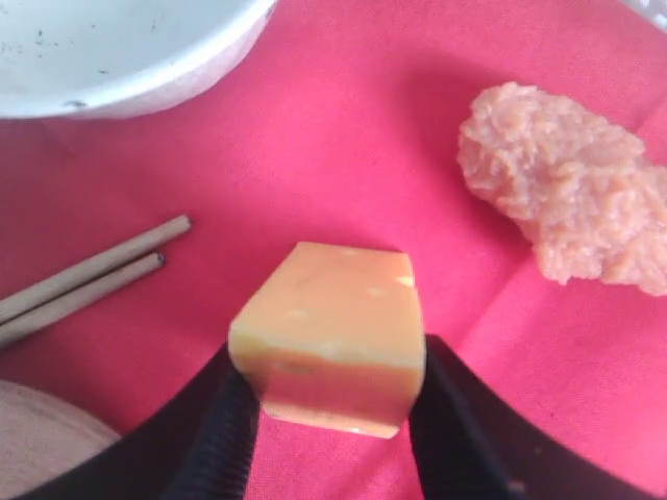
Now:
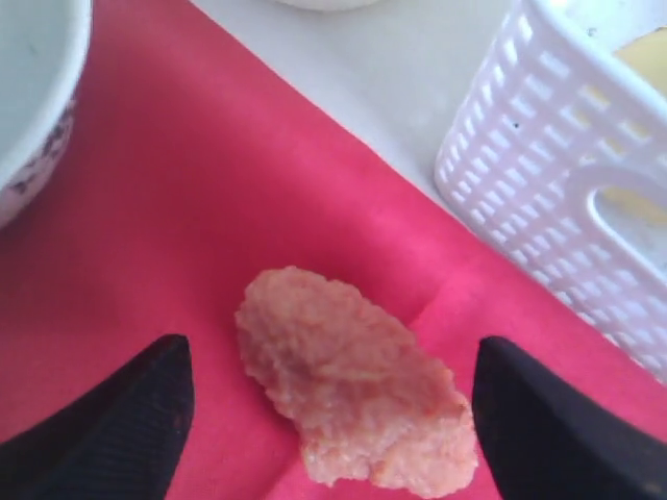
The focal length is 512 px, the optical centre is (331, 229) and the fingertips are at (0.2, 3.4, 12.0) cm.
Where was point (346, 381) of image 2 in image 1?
[590, 177]
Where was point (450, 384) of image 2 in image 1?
out of view
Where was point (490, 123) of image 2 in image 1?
out of view
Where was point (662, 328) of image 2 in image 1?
out of view
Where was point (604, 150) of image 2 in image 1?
out of view
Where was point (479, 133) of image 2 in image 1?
out of view
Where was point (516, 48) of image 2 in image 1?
out of view
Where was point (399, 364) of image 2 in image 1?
[638, 163]
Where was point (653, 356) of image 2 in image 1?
out of view
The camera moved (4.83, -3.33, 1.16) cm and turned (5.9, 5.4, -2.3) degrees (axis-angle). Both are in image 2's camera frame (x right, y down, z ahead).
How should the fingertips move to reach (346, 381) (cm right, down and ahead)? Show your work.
In image 1: (590, 177)
Lens distortion: small
With the camera's turn undone = (590, 177) rotated by (-5.9, -5.4, 2.3) degrees = (532, 240)
Disparity in x = 532 - 346 = 186 px
Pixels from centre = 532 - 331 = 201 px
Depth = (focal length * move right - pixels from centre * move ahead) / disparity = (512 * 4.83 - 201 * 1.16) / 186 = (2472.96 - 233.16) / 186 = 2239.8 / 186 = 12.0 cm
Right of the camera = (x - centre x) * depth / focal length = (346 - 331) * 12.0 / 512 = 0.4 cm
Down from the camera = (y - centre y) * depth / focal length = (381 - 229) * 12.0 / 512 = 3.6 cm
Offset = (right, down, depth) - fingertips = (0.4, 3.6, 12.0) - (0.2, 3.4, 12.0) = (0.2, 0.2, 0.0) cm
Would the fingertips close on that exact spot? yes
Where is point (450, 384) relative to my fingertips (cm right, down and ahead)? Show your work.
In image 1: out of view, so can't triangulate
Depth ~ 13.2 cm
Right of the camera = (x - centre x) * depth / focal length = (450 - 331) * 13.2 / 512 = 3.1 cm
Down from the camera = (y - centre y) * depth / focal length = (384 - 229) * 13.2 / 512 = 4.0 cm
Offset = (right, down, depth) - fingertips = (3.1, 4.0, 13.2) - (0.2, 3.4, 12.0) = (2.9, 0.6, 1.2) cm
Would the fingertips close on that exact spot? maybe
